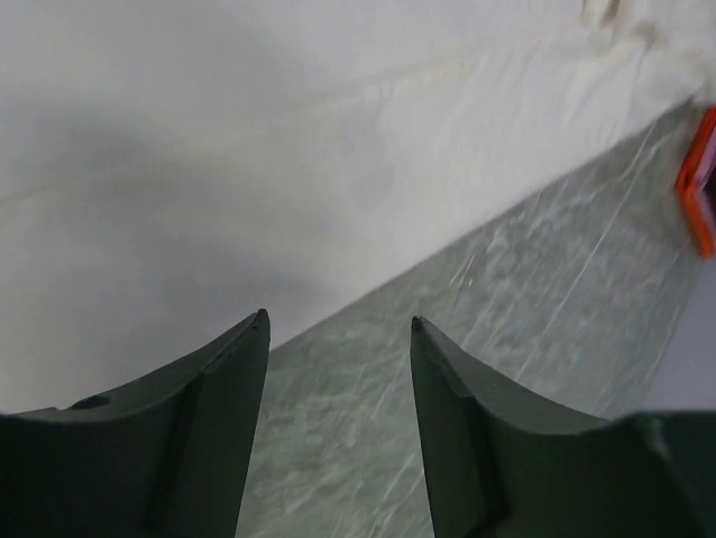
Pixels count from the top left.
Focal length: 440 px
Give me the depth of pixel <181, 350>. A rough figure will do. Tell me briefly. The distance between the lens and pixel <181, 350> is 191 millimeters.
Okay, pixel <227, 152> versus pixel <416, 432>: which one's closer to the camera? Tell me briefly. Measured from the camera, the closer of pixel <227, 152> and pixel <416, 432> is pixel <227, 152>.
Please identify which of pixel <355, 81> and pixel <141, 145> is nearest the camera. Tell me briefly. Between pixel <141, 145> and pixel <355, 81>, the nearer to the camera turns out to be pixel <141, 145>.
